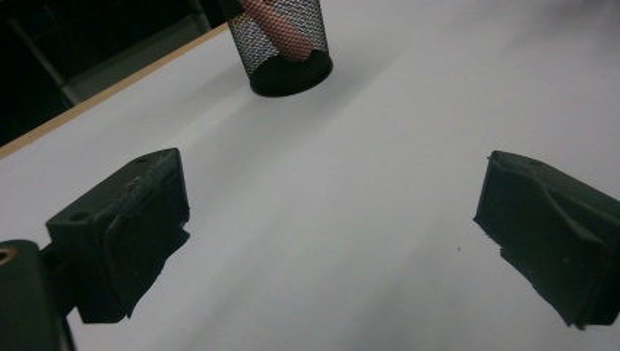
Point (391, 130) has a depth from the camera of 21.9 centimetres.
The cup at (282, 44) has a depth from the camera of 25.9 centimetres.
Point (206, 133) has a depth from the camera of 26.9 centimetres.
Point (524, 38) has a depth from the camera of 26.7 centimetres.
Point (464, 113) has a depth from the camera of 21.6 centimetres.
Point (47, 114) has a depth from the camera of 132.5 centimetres.
